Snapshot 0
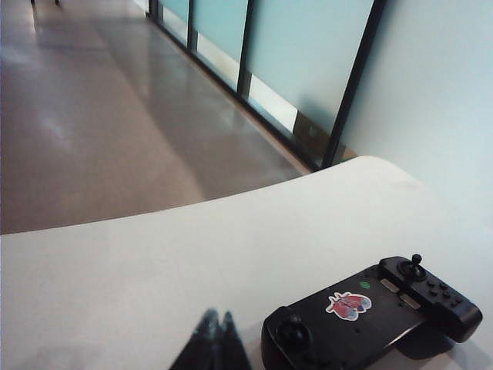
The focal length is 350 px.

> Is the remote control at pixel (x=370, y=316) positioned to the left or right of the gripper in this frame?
Right
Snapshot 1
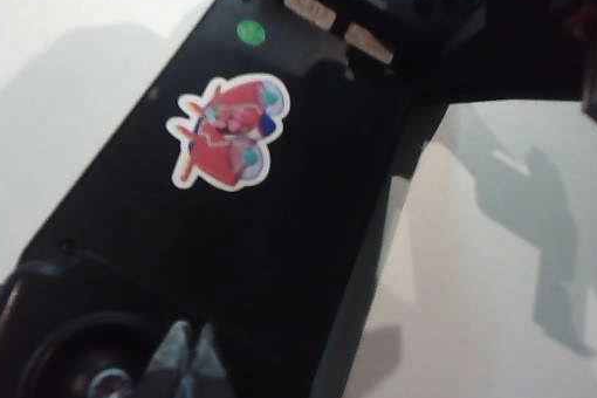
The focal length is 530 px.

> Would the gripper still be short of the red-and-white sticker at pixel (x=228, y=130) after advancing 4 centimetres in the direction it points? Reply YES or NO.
YES
